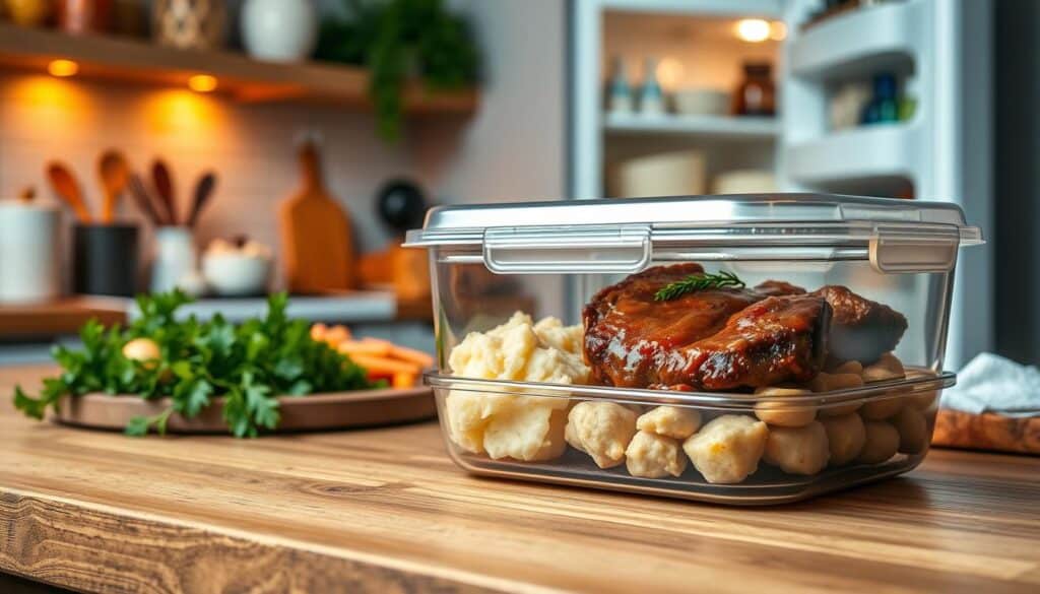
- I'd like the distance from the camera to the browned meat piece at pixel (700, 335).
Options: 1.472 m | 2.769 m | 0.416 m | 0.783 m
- 0.783 m
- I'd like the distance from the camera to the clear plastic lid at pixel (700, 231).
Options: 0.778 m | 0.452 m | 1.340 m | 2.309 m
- 0.778 m
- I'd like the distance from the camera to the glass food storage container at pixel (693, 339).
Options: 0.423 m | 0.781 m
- 0.781 m
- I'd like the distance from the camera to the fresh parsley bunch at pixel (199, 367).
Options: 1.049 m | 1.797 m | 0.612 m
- 1.049 m
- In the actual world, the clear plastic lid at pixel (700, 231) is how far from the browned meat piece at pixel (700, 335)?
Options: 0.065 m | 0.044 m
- 0.044 m
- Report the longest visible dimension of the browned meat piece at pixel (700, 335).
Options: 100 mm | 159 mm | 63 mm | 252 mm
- 100 mm
